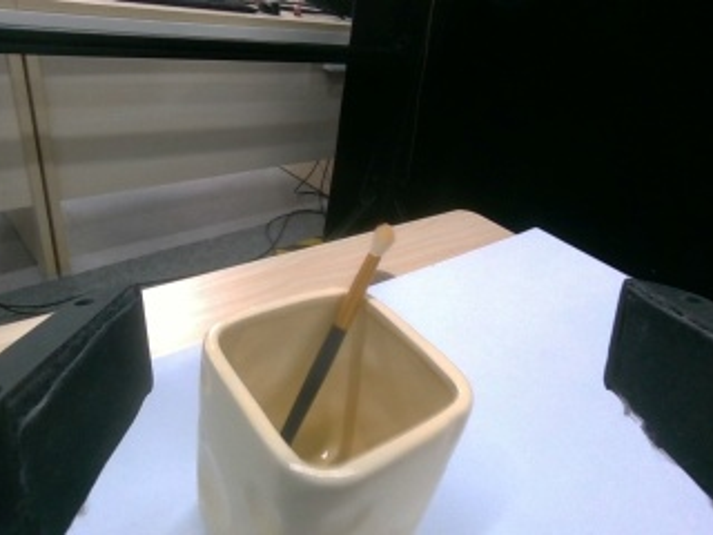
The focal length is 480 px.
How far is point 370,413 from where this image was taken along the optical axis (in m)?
0.233

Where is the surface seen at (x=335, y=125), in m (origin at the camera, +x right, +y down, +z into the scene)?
(-0.081, -0.527, 1.792)

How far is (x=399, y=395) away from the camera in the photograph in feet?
0.696

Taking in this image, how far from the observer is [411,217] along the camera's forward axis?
1550 millimetres

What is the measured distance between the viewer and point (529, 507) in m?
0.267

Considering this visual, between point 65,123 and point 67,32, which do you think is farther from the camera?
point 65,123

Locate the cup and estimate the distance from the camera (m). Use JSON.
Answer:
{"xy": [319, 500], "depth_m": 0.138}

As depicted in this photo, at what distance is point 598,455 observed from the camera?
0.309m

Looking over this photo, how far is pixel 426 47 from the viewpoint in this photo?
1.304 meters

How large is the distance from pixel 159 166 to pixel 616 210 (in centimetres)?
120.0

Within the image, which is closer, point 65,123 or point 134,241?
point 65,123

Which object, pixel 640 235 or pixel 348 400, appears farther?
pixel 640 235

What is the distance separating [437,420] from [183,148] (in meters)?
1.420

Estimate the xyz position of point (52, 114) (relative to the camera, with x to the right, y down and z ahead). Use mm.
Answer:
(-742, -373, 1125)

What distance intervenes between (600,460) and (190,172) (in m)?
1.400

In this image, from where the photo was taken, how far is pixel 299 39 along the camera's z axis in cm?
132.8

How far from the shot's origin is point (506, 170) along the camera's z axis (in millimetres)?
1266

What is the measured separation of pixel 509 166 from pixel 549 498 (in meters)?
1.096
